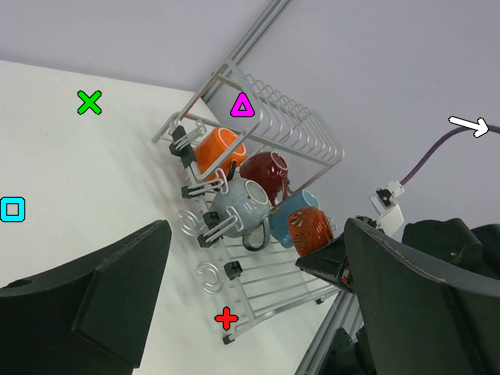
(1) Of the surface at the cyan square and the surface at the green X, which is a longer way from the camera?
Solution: the surface at the green X
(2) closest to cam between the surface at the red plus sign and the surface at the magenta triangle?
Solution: the surface at the red plus sign
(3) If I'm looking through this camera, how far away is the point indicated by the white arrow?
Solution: ~656mm
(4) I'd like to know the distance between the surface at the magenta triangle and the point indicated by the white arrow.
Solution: ~632mm
